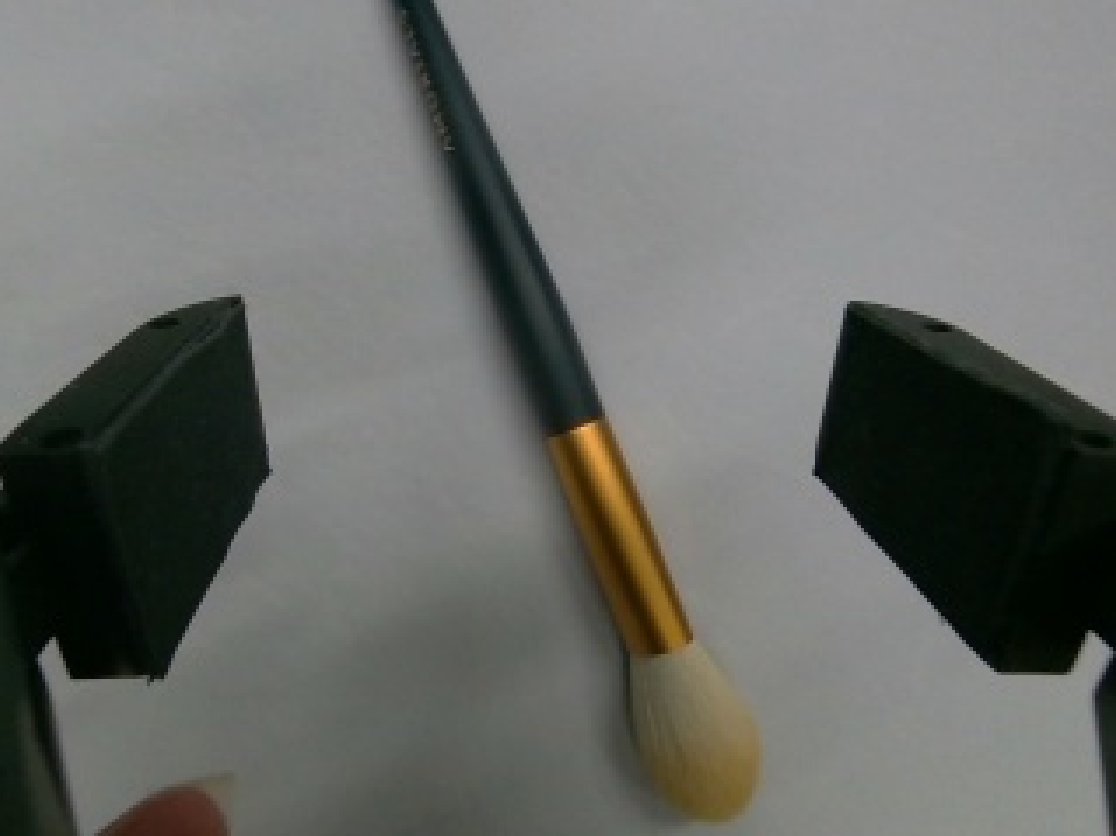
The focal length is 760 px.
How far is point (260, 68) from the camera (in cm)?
14.9
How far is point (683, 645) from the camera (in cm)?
14.9
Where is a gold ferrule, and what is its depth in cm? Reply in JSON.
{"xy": [599, 491], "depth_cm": 14.6}
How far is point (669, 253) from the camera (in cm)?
16.3
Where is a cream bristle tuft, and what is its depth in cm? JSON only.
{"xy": [694, 718], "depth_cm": 14.8}
